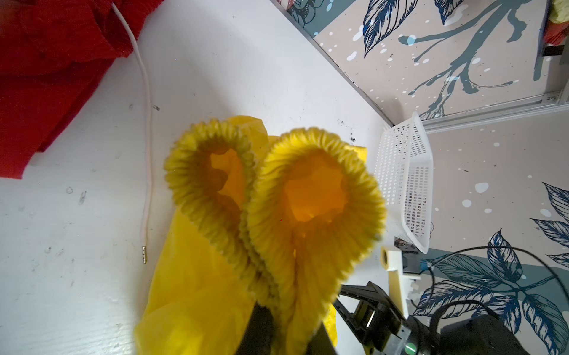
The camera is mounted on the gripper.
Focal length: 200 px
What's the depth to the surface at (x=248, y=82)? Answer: 12.6 in
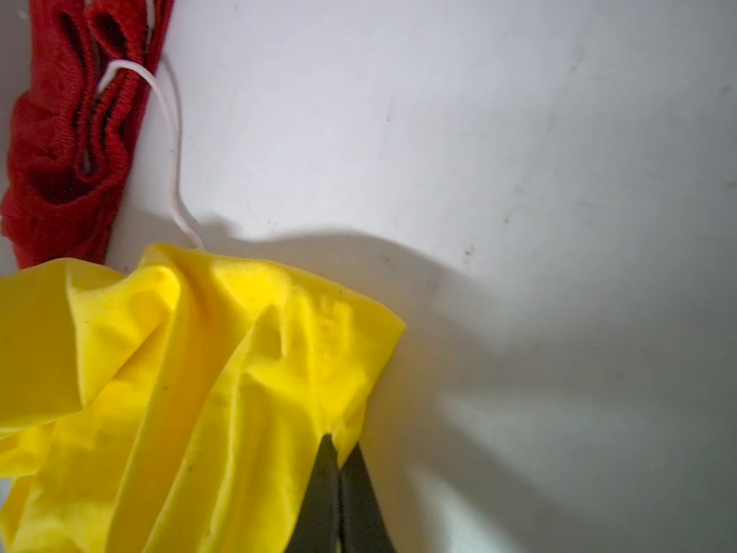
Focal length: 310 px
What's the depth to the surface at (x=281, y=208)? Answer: 5.4 in
